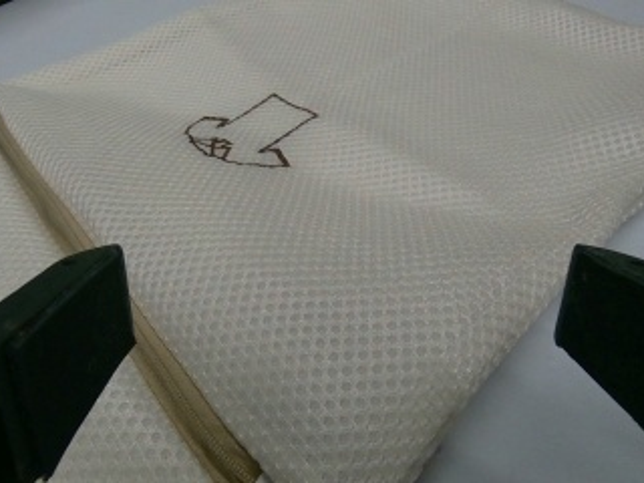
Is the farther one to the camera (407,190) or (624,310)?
(407,190)

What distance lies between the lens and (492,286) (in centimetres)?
14.2

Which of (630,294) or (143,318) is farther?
(143,318)

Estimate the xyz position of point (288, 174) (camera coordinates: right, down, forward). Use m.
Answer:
(-0.015, -0.030, 0.193)

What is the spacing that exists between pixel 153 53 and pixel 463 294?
0.809 ft

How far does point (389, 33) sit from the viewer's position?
278mm

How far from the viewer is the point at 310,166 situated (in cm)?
20.0

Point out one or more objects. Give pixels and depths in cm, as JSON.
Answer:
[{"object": "bag", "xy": [381, 202], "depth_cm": 18.6}]

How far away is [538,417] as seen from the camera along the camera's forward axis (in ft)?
0.44

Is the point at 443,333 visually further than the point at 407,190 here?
No

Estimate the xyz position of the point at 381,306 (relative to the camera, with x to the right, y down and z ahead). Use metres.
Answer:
(0.018, 0.020, 0.135)

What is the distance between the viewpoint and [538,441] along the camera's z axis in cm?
13.0

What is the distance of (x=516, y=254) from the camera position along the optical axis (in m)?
0.15

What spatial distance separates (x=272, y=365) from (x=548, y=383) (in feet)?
0.29

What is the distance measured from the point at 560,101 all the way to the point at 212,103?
0.595 feet

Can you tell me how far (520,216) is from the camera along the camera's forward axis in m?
0.18

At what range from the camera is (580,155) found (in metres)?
0.20

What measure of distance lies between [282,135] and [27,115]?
0.424 feet
